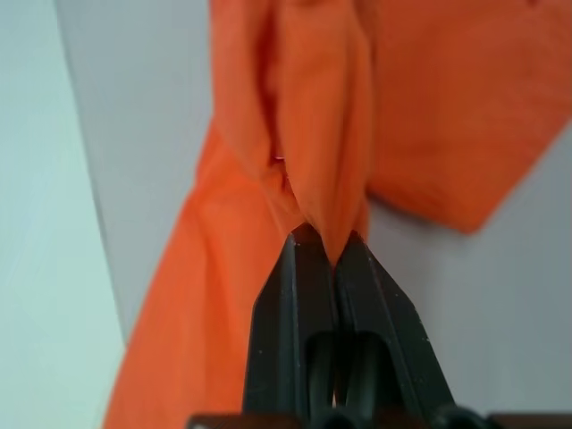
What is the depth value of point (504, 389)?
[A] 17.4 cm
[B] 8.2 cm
A
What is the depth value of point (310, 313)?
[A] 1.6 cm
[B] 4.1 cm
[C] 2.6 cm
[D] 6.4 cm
D
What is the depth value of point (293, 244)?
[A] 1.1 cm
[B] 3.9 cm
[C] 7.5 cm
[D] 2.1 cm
C
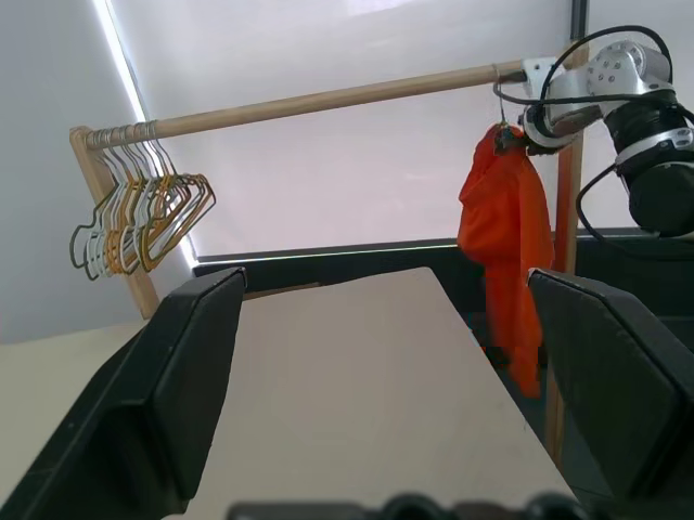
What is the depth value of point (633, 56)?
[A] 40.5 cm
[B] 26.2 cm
A
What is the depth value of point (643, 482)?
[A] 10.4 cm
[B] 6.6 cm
B
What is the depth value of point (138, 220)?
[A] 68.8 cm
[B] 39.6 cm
A
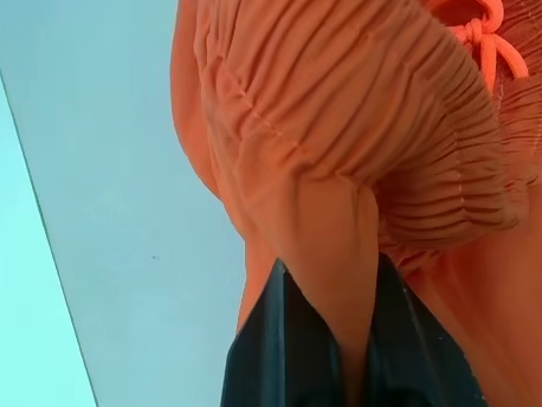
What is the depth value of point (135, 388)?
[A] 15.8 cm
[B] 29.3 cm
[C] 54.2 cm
B
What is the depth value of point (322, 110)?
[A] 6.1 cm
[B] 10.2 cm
A
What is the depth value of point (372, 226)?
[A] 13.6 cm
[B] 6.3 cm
B
